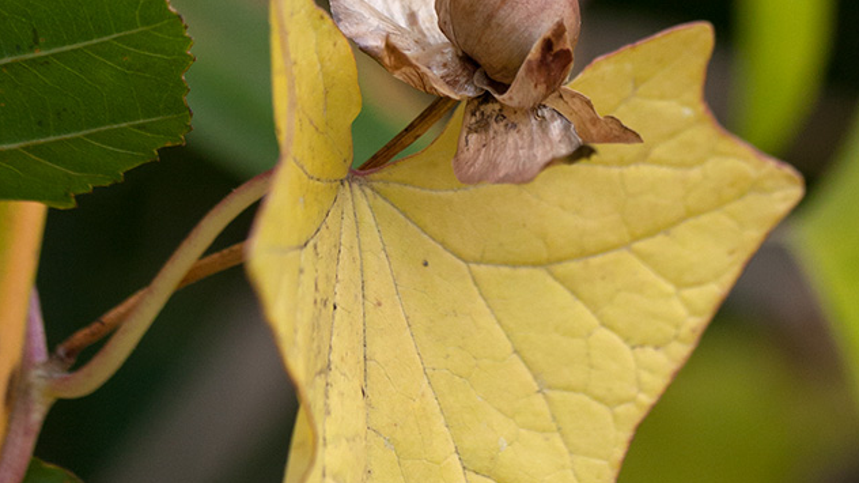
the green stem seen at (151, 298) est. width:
0.2 centimeters.
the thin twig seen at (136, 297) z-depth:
14.4 centimeters.
